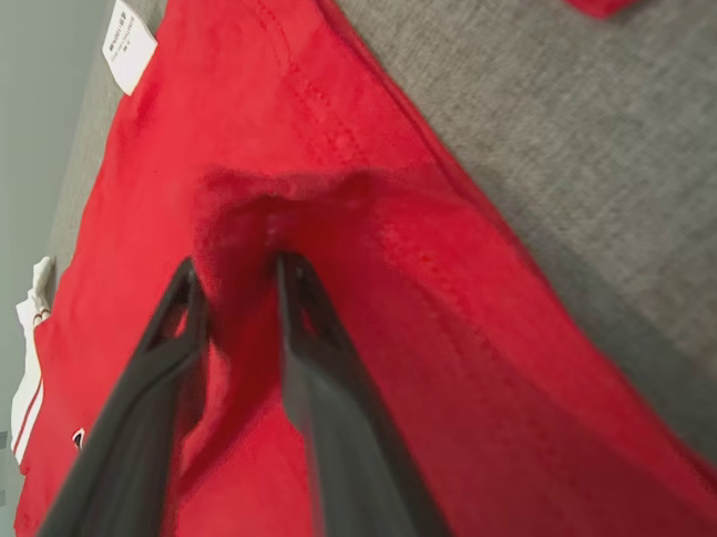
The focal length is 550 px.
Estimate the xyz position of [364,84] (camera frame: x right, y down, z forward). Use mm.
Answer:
(1, -43, 128)

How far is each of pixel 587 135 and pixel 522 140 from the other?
1.1 cm

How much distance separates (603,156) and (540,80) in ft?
0.057

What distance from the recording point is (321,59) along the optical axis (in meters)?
0.136

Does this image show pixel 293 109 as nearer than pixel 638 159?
No

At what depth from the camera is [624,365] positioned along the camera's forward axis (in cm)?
10.1

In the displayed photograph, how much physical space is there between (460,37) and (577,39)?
0.073 ft

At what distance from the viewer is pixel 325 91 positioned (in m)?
0.135

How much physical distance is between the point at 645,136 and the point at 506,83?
2.5cm

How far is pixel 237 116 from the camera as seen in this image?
0.516 feet

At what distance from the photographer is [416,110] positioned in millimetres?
121

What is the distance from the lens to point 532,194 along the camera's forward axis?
0.107 metres

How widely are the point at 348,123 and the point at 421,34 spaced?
2.5 cm

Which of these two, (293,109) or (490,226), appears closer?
(490,226)

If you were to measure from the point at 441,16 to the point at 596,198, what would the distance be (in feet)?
0.156

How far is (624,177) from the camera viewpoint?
97 mm

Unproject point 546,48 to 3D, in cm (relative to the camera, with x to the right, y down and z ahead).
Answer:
(3.2, -3.9, 10.2)

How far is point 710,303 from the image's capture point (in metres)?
0.093

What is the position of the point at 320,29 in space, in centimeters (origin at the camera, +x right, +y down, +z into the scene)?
(-0.9, -6.0, 13.5)

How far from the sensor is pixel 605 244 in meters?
0.100
